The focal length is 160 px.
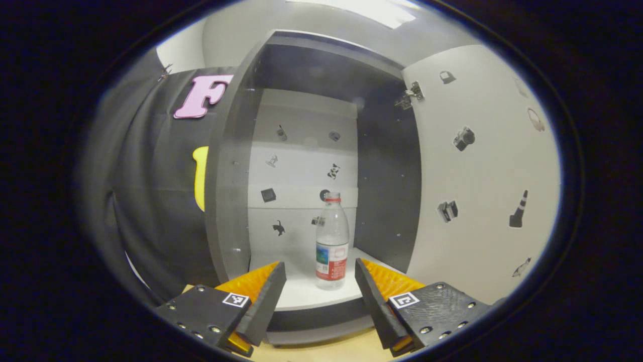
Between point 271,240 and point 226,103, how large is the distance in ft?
1.476

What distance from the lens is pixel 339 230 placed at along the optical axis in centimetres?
28.6

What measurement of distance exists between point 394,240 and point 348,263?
0.160 m

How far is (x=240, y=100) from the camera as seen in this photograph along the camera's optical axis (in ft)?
0.644

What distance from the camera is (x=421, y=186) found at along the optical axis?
29.7 cm

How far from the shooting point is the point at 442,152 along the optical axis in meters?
0.240

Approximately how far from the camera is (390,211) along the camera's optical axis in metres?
0.398

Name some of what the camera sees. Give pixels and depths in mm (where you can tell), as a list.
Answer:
- clear plastic bottle [332,242]
- white cabinet door [482,176]
- open cabinet [231,201]: 229 mm

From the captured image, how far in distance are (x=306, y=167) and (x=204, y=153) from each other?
0.436 m

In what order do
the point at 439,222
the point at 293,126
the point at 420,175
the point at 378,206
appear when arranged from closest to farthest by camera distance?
the point at 439,222
the point at 420,175
the point at 378,206
the point at 293,126

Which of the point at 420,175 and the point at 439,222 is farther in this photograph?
the point at 420,175

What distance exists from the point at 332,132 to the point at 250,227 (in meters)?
0.453

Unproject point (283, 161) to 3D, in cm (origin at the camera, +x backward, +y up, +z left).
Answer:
(-48.7, 7.7, 11.6)

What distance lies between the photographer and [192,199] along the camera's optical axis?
48.0 cm

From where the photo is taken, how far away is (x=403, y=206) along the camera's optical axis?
1.158 ft

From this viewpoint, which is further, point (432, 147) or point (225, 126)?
point (432, 147)

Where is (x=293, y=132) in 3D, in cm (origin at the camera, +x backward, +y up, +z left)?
(-50.1, 19.0, 9.1)

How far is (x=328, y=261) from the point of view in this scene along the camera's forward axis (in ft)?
0.914
